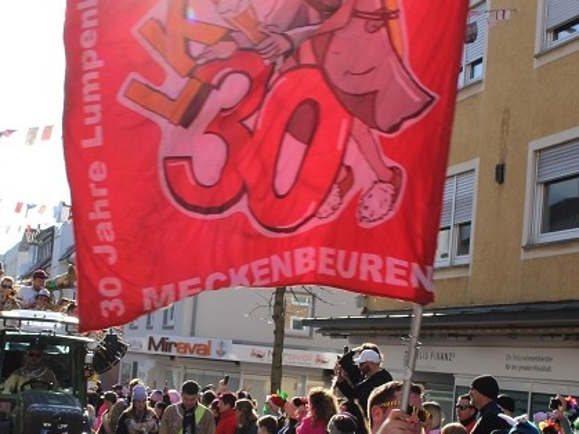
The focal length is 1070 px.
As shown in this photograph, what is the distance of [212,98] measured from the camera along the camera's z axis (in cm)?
435

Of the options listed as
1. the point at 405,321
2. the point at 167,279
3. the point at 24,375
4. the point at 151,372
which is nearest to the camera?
the point at 167,279

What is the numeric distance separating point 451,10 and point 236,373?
40.4 m

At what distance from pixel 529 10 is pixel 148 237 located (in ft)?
47.2

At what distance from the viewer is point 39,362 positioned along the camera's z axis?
13819 millimetres

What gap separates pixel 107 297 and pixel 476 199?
48.3ft

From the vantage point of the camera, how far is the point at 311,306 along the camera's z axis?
4100 cm

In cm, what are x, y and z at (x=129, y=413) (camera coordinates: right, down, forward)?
(-237, 291, 1558)

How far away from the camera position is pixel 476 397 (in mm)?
9302

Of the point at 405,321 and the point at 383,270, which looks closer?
the point at 383,270

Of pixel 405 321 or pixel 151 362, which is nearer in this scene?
pixel 405 321

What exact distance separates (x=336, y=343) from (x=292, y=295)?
734 centimetres

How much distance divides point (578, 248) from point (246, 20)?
12.0 meters

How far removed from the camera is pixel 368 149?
14.1 ft

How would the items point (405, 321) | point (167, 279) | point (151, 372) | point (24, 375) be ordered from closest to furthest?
point (167, 279)
point (24, 375)
point (405, 321)
point (151, 372)

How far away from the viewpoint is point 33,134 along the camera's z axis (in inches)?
622

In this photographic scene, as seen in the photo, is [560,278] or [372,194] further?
[560,278]

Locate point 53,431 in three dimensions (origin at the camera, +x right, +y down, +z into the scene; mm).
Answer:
(-2676, 2429, 11877)

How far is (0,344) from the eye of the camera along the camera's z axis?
13832mm

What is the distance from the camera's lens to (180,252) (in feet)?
13.7

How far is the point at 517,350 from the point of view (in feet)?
52.7

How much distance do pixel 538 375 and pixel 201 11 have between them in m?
12.2

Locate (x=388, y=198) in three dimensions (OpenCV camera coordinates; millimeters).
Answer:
(386, -69, 4221)
